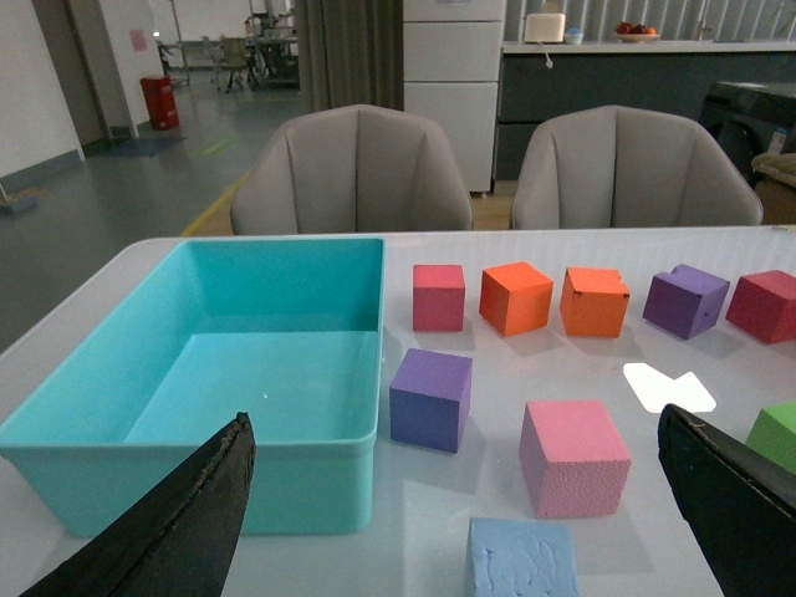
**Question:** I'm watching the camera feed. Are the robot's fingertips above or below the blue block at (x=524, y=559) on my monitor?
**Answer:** above

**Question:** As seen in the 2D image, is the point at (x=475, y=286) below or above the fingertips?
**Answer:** above

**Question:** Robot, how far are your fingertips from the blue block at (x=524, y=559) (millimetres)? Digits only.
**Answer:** 221

